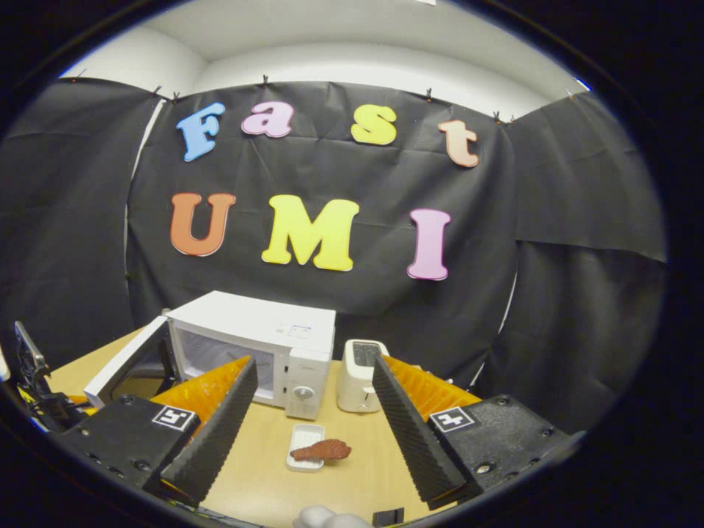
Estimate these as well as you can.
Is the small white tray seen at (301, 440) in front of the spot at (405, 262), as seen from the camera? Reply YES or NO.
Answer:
YES
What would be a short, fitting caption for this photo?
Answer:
Gripper facing a tabletop kitchen setup
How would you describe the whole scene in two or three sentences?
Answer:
A gripper with black and orange fingers reaches over a light wooden table that holds a white microwave with its door open, a pale toaster and a small white dish with a reddish-brown, drumstick-like item. Behind the table, black cloth hangs against the wall, with large colourful letters spelling "Fast UMI". The view is rounded and dark at the edges, as from a fisheye lens.
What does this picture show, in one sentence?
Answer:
A fisheye view shows two gripper jaws over a wooden table with an open white microwave, a toaster and a small white dish holding a brown food-like item.
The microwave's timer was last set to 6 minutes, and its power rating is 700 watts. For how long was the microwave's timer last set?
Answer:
6 minutes
